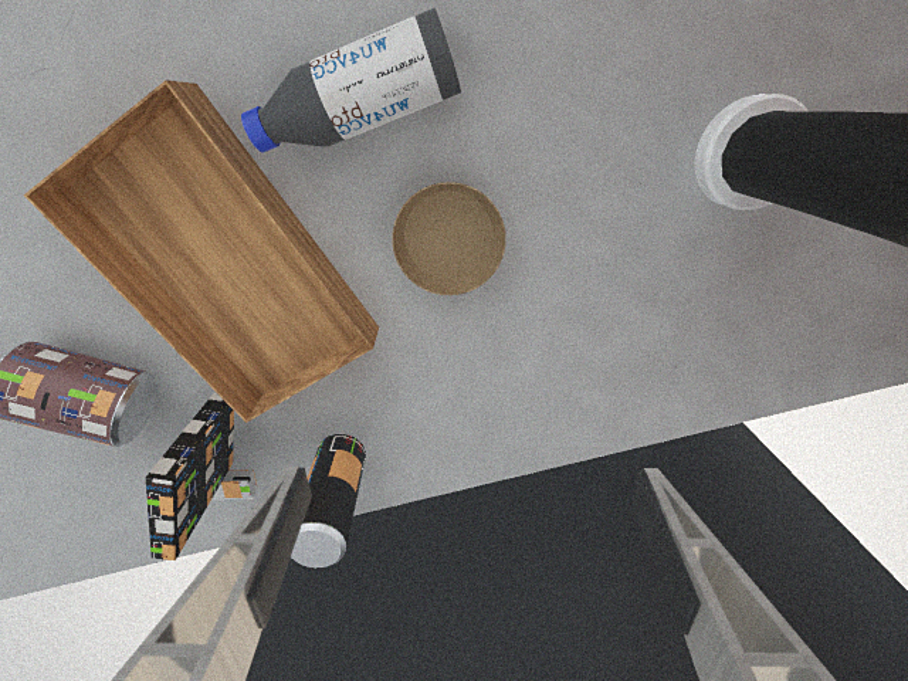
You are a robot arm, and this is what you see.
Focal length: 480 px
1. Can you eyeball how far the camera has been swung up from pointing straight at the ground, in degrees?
25°
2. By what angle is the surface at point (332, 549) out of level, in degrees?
2°
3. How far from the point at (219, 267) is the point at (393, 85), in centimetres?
23.1 cm
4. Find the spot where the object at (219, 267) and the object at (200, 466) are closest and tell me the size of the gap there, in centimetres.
2.3 cm
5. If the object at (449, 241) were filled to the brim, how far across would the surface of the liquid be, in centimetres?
9.6 cm
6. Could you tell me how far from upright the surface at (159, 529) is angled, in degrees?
90°
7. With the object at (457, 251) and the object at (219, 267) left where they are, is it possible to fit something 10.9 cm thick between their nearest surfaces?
no
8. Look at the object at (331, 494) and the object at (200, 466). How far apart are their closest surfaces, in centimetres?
9.1 cm
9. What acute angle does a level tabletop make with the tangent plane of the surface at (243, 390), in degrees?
90°
